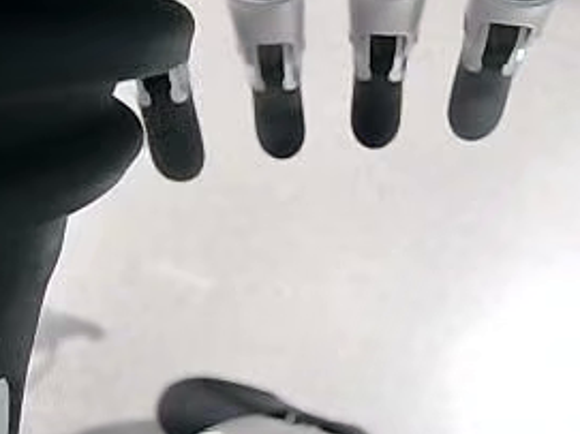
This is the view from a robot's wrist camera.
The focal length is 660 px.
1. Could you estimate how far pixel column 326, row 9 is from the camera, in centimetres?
Approximately 63.1 centimetres.
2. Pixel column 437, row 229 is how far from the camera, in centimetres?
I'd estimate 58.7 centimetres.
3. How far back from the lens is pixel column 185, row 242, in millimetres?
603 millimetres or so.
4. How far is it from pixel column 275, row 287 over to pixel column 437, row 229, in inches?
That's roughly 6.1 inches.
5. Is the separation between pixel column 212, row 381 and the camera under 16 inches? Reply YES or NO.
NO
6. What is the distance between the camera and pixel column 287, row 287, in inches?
It's roughly 23.2 inches from the lens.
